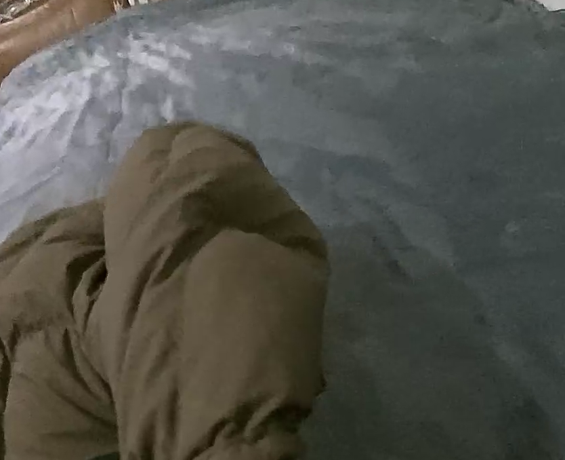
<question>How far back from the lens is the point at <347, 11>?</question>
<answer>Seen from the camera, the point at <347, 11> lies at a depth of 81.8 centimetres.</answer>
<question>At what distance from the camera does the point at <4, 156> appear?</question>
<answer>The point at <4, 156> appears at a camera distance of 69.8 centimetres.</answer>
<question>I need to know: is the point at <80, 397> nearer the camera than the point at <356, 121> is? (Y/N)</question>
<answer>Y</answer>
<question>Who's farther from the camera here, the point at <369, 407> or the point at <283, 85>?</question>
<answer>Comparing the point at <283, 85> and the point at <369, 407>, the more distant object is the point at <283, 85>.</answer>
